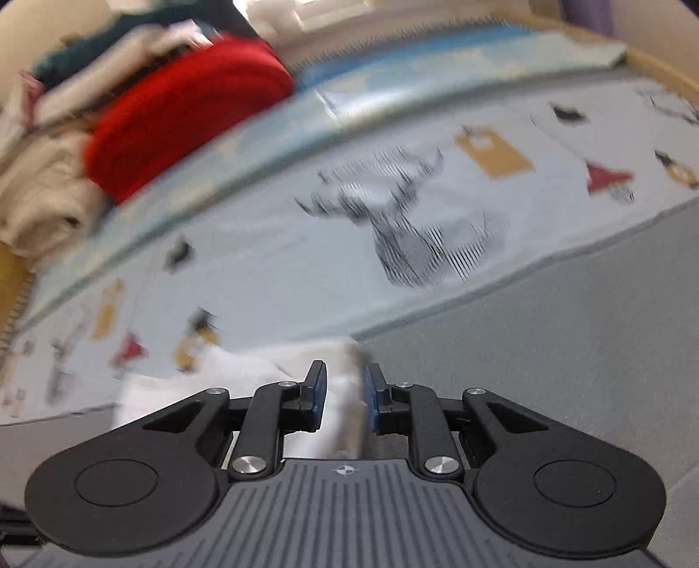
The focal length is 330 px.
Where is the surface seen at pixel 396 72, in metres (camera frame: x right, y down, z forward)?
(0.107, -0.477, 0.587)

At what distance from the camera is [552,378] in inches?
6.98

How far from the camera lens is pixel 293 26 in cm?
87.3

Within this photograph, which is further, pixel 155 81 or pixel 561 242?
pixel 155 81

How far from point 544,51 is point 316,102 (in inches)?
21.57

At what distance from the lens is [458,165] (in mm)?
341

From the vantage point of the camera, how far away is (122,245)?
0.547 meters

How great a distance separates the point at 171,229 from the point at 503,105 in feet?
1.918

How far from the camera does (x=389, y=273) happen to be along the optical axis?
0.919 feet

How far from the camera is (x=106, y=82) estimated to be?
540mm

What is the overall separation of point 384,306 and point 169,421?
0.204 m

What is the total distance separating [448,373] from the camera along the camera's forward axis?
20.8 cm

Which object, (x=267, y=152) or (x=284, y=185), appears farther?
(x=267, y=152)

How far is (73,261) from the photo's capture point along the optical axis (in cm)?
68.2

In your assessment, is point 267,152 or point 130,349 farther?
point 267,152

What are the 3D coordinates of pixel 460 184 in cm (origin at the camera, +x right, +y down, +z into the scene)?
(12.0, -11.6, 32.0)

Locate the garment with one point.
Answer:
(245, 376)

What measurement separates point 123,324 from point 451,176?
1.563ft
